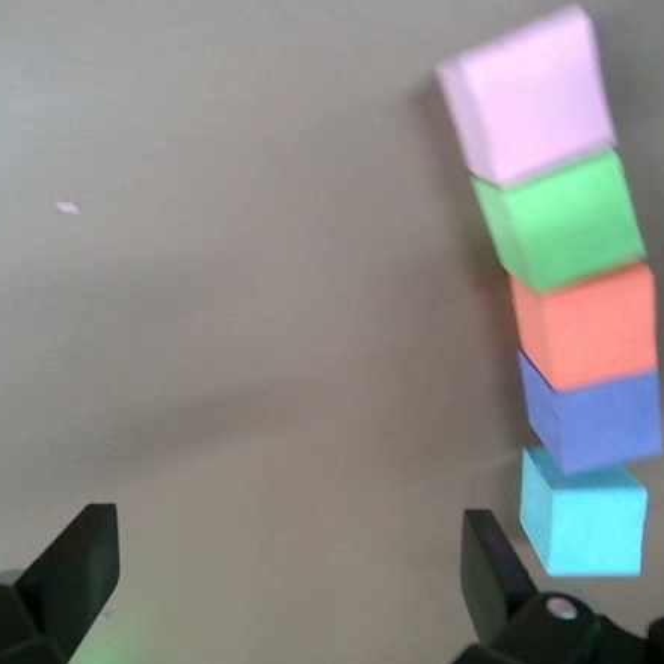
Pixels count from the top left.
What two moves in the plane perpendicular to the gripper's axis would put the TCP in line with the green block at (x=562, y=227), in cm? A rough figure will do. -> To line the gripper up with the green block at (x=562, y=227) in its own frame, it should move 13 centimeters to the right and 10 centimeters up.
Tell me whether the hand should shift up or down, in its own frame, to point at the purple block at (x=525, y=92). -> To aim directly at the purple block at (x=525, y=92), the end effector must shift, in its own frame, up.
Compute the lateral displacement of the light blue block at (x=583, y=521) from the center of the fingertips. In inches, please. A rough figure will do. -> The sideways correction needed to align the end effector with the light blue block at (x=583, y=521) is 7 inches to the right.
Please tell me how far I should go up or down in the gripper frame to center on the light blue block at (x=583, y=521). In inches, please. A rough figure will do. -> In the tool frame, the vertical correction needed to align with the light blue block at (x=583, y=521) is 3 inches down.
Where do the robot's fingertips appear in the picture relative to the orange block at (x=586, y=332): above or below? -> In the picture, the robot's fingertips are below the orange block at (x=586, y=332).
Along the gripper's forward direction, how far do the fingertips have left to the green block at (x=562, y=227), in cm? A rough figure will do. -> To be level with the green block at (x=562, y=227), the gripper must still advance 14 centimeters.
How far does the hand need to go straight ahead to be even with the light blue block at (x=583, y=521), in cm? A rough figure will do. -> The axial distance from the jaws to the light blue block at (x=583, y=521) is 19 centimeters.
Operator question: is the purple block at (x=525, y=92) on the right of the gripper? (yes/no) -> Yes.
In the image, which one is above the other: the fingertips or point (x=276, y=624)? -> In the image, the fingertips are above point (x=276, y=624).
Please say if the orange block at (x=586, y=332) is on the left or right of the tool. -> To reach the orange block at (x=586, y=332), the hand has to go right.
